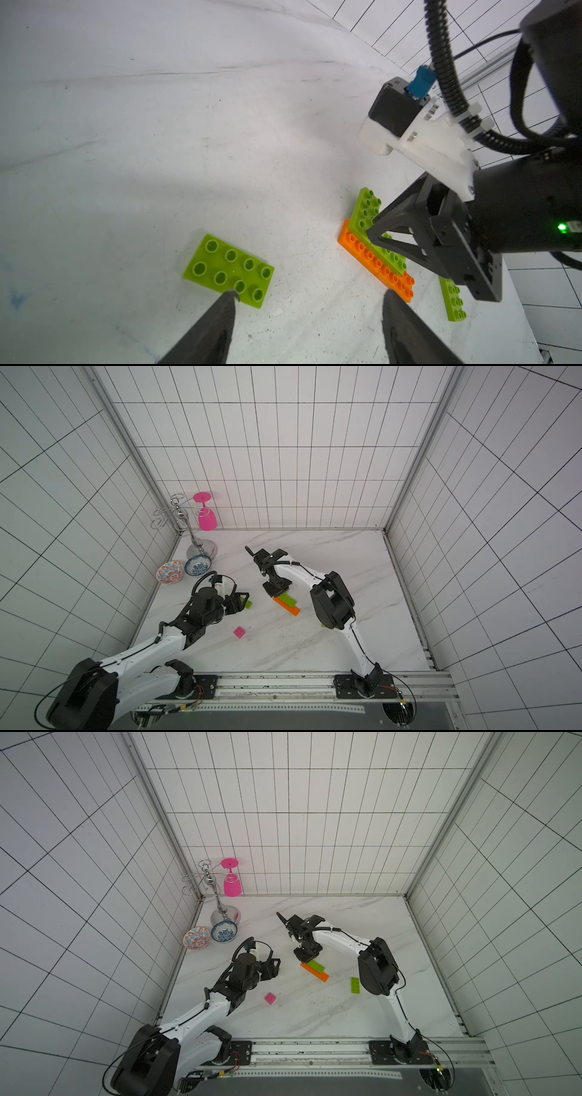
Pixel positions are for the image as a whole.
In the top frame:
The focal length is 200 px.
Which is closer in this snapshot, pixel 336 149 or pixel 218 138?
pixel 218 138

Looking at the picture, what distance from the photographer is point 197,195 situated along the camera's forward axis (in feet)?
0.555

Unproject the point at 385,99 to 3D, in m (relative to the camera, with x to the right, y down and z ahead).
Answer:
(0.060, -0.054, 0.142)

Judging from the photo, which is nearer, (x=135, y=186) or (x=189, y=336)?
(x=189, y=336)

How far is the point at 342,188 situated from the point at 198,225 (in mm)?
179

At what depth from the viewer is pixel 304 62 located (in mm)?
318

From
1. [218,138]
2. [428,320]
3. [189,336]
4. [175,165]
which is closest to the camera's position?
[189,336]

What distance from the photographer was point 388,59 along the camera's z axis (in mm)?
536

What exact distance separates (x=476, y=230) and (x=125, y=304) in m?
0.233

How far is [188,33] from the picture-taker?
0.709 ft

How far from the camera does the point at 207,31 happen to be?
0.757 ft

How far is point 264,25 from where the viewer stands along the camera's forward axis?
0.958 feet

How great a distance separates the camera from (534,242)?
120 millimetres

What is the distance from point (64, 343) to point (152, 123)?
0.139 m

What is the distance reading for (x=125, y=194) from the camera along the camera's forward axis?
5.64 inches

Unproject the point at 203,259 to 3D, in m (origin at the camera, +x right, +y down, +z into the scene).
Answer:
(-0.069, 0.053, 0.149)

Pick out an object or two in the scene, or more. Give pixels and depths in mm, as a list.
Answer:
- loose green brick (228, 271): 156 mm

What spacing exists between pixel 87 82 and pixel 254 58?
0.551 ft
